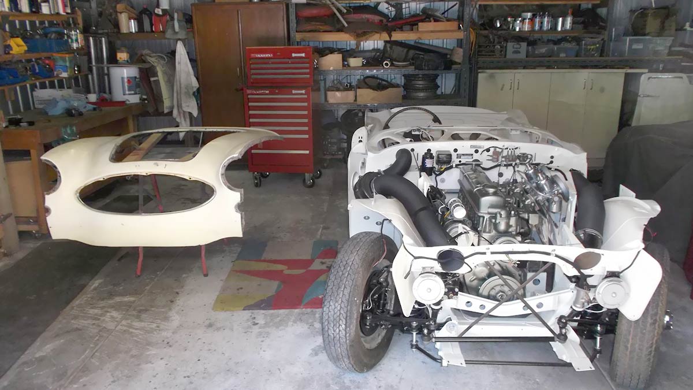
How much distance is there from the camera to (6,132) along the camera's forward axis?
378cm

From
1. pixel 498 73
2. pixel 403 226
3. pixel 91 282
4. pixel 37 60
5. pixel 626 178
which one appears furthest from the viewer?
pixel 498 73

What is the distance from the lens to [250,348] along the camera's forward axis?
2574 mm

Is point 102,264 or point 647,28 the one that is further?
point 647,28

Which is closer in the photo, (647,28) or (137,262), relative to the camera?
(137,262)

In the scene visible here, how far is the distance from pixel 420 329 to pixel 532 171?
884mm

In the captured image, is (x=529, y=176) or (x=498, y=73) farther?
(x=498, y=73)

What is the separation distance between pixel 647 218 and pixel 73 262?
3.41m

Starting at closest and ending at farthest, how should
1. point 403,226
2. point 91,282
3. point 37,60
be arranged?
point 403,226
point 91,282
point 37,60

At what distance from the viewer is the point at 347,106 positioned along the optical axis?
5.92m

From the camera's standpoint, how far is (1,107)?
15.2 feet

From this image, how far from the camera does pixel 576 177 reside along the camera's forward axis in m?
2.39

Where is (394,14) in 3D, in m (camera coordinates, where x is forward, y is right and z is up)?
(6.43, 0.57, 2.17)

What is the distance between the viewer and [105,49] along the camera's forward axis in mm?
6031

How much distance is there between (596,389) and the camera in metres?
2.25

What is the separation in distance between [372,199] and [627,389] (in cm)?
133

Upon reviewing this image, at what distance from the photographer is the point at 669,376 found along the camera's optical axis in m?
2.35

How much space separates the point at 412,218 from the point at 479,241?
32 cm

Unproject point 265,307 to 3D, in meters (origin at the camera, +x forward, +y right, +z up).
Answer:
(2.96, -0.45, -0.62)

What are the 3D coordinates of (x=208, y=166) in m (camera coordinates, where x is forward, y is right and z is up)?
(3.04, -0.78, 0.16)

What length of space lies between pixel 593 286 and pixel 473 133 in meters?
1.69

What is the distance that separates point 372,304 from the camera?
7.55 ft

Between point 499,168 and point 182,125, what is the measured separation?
14.1 ft
